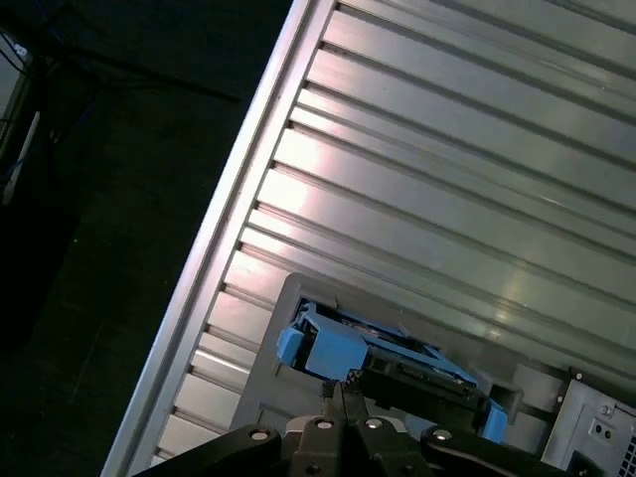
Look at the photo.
Can you tell if point (355, 35) is more than 87 centimetres away from the camera? Write 1 for yes and 0 for no.
Answer: 0
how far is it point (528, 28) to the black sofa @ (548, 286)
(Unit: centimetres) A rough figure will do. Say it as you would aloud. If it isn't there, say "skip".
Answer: skip
Point to the floor. If it isn't there, say "skip".
Answer: (88, 199)
